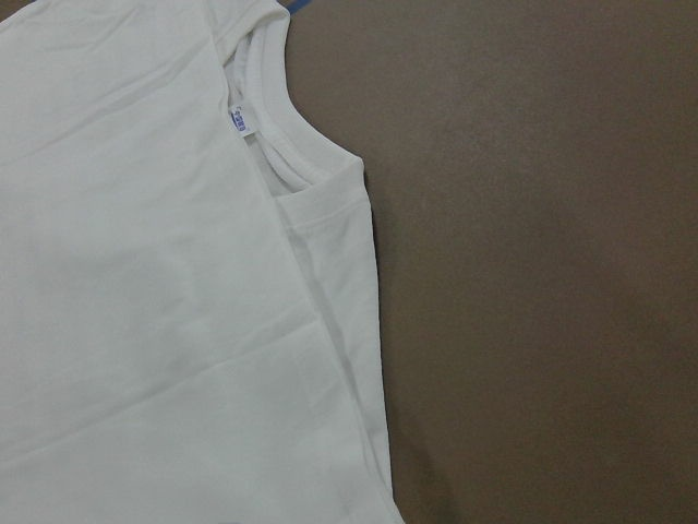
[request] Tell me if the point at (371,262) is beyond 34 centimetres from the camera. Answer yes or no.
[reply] no
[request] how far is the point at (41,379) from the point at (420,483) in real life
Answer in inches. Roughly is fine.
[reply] 9
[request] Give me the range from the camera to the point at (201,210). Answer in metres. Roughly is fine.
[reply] 0.31
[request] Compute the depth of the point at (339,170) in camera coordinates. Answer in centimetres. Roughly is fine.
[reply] 29
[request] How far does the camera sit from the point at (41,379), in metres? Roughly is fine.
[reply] 0.31
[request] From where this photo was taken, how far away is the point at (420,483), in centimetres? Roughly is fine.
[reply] 22
